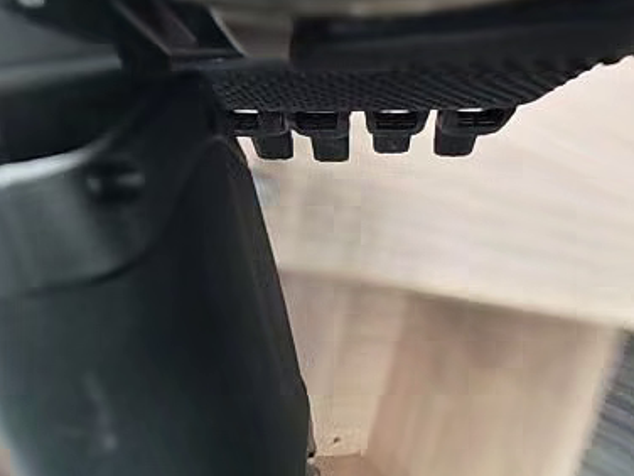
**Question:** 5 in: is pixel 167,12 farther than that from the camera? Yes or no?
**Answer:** no

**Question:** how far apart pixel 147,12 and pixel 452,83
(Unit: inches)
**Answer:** approximately 1.5 in

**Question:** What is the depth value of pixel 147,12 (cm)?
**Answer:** approximately 5.3 cm

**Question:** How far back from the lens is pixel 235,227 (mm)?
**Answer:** approximately 62 mm

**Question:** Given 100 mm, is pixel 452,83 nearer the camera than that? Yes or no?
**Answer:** yes

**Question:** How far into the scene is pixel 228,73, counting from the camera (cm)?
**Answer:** approximately 6.7 cm

